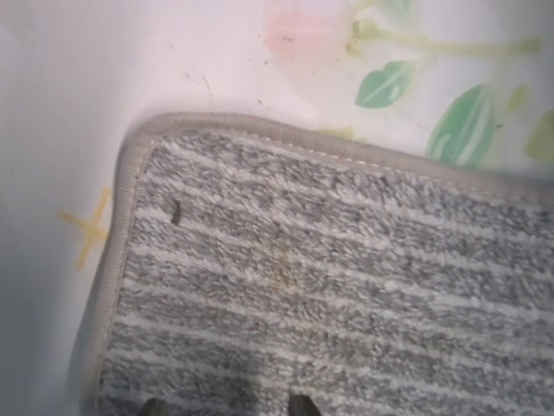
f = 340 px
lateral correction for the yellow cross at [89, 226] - Left: 5.6 cm
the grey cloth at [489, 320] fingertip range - 9.5 cm
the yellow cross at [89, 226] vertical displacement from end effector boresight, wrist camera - Up: 2.0 cm
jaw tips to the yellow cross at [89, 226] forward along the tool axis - 5.3 cm
